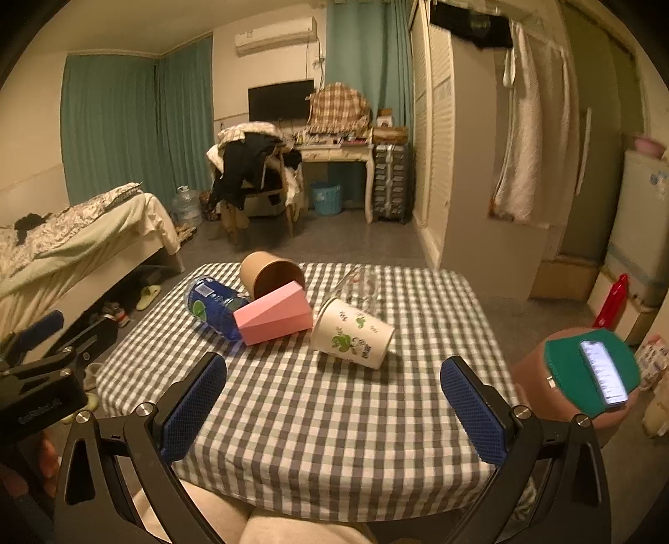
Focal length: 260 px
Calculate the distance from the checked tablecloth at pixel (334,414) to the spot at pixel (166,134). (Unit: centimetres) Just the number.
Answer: 392.3
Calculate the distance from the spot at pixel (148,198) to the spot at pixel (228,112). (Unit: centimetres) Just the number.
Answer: 186.0
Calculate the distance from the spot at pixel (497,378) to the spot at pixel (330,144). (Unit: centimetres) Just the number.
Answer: 224.1
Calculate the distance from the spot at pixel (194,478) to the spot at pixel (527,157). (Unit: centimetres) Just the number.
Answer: 137.3
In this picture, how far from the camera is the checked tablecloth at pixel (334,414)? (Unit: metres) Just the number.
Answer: 0.239
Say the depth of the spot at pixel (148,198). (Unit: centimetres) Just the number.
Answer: 118.6
